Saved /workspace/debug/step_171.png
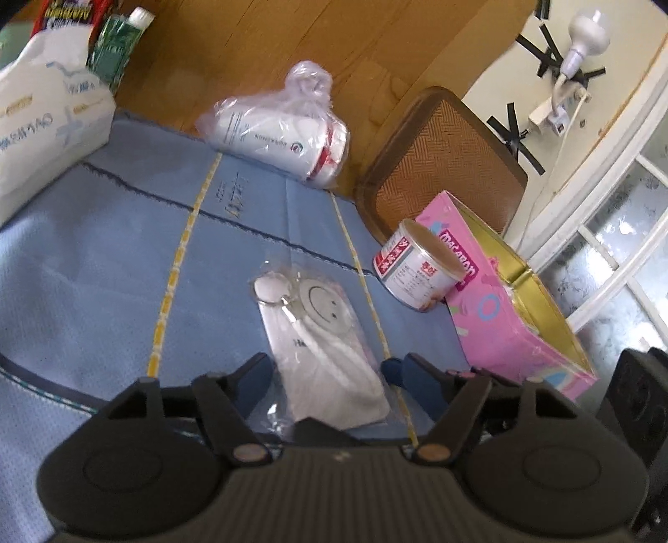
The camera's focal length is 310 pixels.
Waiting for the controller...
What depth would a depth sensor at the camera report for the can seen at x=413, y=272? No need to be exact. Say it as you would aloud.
twenty-seven centimetres

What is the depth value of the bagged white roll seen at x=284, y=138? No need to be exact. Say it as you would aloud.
thirty-one centimetres

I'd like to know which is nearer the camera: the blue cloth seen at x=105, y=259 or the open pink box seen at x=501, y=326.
the blue cloth

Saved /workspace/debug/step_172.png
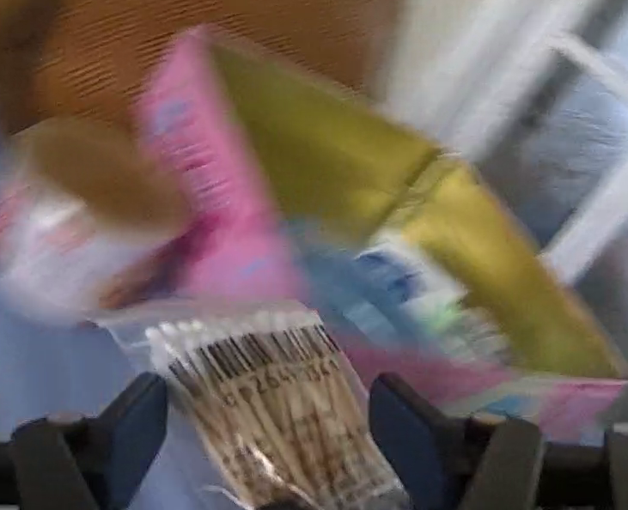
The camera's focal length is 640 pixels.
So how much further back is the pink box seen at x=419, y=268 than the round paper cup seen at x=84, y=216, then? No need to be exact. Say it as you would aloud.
eighteen centimetres

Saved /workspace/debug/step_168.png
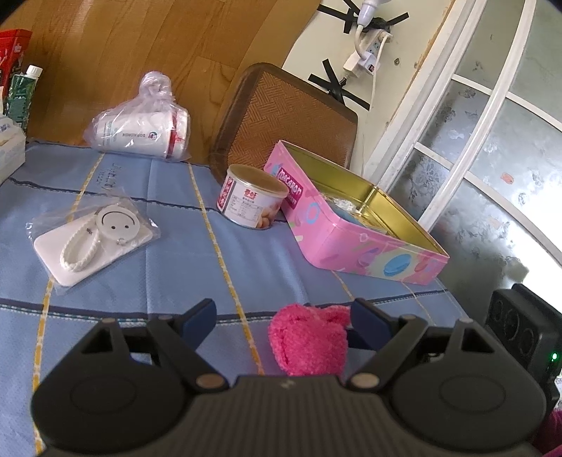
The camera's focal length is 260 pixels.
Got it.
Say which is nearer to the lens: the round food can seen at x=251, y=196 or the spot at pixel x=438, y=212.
the round food can seen at x=251, y=196

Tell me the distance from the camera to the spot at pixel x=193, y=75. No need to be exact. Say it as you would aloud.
thirty-nine centimetres

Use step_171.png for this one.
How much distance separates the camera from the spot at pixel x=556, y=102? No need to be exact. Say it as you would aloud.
thirty-six centimetres

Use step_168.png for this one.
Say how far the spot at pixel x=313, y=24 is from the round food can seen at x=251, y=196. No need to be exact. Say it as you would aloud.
forty-three centimetres

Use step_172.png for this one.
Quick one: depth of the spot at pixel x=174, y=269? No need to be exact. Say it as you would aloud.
thirty-three centimetres

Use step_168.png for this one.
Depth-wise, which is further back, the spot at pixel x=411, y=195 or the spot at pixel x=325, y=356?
the spot at pixel x=411, y=195

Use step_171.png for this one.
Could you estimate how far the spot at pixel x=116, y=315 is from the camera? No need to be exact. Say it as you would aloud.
twelve centimetres

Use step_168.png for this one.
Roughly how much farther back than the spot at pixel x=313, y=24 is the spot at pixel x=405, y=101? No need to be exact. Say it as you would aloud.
twenty-four centimetres

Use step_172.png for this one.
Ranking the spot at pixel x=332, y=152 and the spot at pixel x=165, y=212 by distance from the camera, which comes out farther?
the spot at pixel x=332, y=152

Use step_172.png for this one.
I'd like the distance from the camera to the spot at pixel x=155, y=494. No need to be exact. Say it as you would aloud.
twenty-two centimetres

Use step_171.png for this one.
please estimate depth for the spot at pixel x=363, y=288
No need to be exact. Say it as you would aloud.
twenty-seven centimetres

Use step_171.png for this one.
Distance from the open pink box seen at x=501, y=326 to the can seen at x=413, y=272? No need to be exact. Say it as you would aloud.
ten centimetres

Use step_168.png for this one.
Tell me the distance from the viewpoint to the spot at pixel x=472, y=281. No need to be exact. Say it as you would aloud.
fifty-two centimetres

